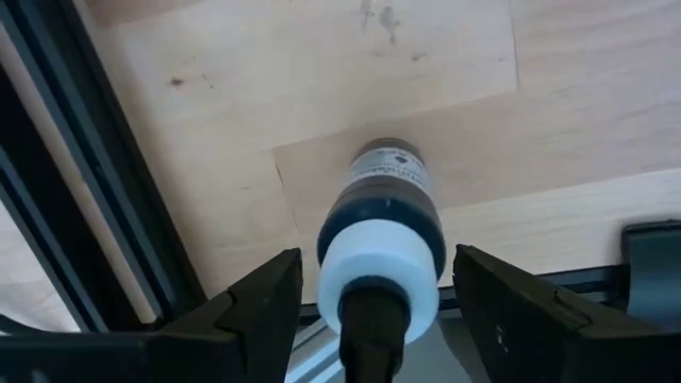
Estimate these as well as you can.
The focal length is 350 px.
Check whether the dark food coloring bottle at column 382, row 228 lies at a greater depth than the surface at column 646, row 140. no
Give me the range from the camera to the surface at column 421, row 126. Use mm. I'd say 152 millimeters.
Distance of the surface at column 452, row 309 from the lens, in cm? 17.5 centimeters.
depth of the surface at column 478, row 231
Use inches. 6.5 inches or so.
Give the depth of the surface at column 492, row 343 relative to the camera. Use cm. Maybe 8.3 centimeters.
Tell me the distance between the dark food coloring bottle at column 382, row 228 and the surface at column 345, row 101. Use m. Roughly 0.083 meters in a straight line.
